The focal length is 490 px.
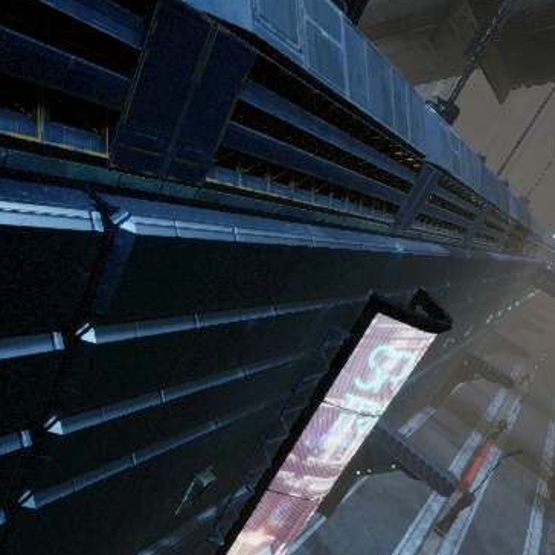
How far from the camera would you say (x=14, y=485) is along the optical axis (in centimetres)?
384

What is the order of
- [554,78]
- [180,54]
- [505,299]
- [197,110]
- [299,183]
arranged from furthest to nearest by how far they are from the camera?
[505,299] > [554,78] > [299,183] > [197,110] > [180,54]

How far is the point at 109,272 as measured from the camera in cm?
351

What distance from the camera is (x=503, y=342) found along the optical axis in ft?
141

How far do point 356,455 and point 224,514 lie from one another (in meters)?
9.91

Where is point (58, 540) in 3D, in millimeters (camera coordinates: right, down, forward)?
(-2516, 3032, 5297)

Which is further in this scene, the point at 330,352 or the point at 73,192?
the point at 330,352

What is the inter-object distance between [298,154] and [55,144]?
8.83 ft

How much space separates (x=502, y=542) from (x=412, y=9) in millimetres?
23778

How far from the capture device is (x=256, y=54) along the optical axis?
4.06 meters

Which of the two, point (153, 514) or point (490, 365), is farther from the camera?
point (490, 365)

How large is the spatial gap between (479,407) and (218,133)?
40232mm

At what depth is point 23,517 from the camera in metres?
4.27

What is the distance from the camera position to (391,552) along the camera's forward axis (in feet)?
61.9

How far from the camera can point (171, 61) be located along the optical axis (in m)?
3.49

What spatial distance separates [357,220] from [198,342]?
3556mm

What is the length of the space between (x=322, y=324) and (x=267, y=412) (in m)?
1.75

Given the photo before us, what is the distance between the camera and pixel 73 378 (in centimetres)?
380

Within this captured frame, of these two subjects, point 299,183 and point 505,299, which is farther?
point 505,299

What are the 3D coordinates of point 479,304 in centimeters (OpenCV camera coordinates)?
(910, 130, 2194)

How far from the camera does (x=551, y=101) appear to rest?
65363mm

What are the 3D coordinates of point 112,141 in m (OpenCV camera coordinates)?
(-1.13, -0.91, 3.46)

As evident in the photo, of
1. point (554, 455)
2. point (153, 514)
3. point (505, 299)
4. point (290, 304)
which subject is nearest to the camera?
point (290, 304)
